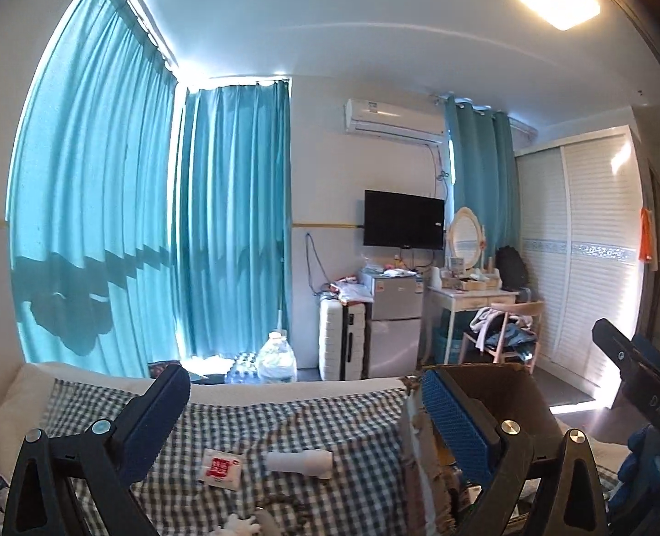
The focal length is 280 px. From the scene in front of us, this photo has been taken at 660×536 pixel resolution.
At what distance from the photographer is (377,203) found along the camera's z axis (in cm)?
212.7

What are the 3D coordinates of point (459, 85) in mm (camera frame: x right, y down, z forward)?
(1197, -1648, 1958)

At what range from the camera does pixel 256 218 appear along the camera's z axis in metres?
2.12

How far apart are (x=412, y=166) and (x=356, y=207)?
2.092 ft

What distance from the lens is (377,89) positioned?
6.981 ft

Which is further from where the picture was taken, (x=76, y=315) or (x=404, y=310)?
(x=404, y=310)

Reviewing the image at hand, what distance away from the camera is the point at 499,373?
15.69 inches

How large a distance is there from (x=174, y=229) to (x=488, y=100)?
10.147 ft

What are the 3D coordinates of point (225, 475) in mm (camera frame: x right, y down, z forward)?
(-153, 314, 323)

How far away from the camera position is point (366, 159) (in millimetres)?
2165

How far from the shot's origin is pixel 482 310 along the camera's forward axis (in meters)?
1.79

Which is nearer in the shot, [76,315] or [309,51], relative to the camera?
[76,315]

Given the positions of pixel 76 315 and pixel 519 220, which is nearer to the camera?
pixel 76 315

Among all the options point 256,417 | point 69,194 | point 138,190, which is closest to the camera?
point 256,417

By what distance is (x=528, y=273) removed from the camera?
2326mm

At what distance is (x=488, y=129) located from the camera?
227.2cm

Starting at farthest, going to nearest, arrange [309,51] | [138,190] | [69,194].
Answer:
[309,51] > [138,190] > [69,194]

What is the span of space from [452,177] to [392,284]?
1208 millimetres

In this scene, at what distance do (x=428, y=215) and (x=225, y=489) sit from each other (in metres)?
2.29

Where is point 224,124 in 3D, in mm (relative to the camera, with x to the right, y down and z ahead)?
(-842, -1207, 2009)

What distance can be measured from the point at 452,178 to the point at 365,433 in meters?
2.37

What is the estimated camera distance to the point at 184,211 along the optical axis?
1.98m

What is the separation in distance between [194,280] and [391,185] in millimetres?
1765
